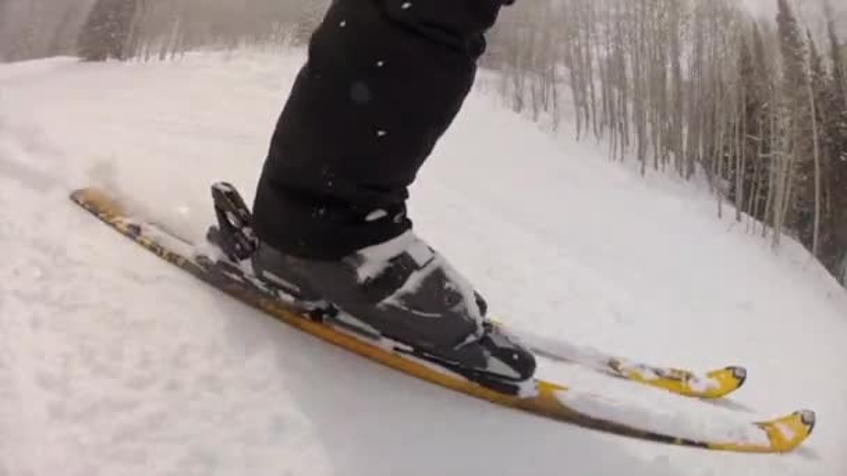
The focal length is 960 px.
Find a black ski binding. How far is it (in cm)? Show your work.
Location: (231, 224)
Opposite edges: (222, 183), (241, 260)
Apparent span = sqrt((241 - 222)^2 + (260 - 183)^2) = 79 px
True span: about 11.3 cm
Depth = focal length * true span / apparent span = 960 * 11.3 / 79 = 137.3 cm
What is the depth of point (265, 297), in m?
1.290
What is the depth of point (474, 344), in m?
1.240
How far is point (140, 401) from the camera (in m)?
1.096
